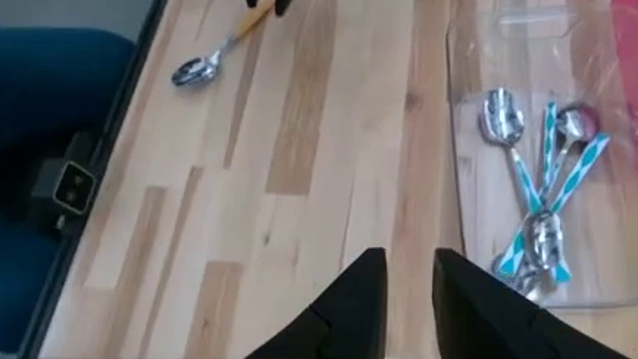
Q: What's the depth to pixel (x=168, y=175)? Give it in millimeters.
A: 530 mm or so.
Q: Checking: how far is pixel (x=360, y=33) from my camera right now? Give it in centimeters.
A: Approximately 57.2 cm.
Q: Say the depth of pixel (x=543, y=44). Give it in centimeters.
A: 51.2 cm, roughly.
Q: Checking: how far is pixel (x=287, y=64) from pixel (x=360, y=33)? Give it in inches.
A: It comes to 3.8 in.
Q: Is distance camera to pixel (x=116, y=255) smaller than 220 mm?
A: No.
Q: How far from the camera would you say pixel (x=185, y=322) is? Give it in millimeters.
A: Approximately 454 mm.
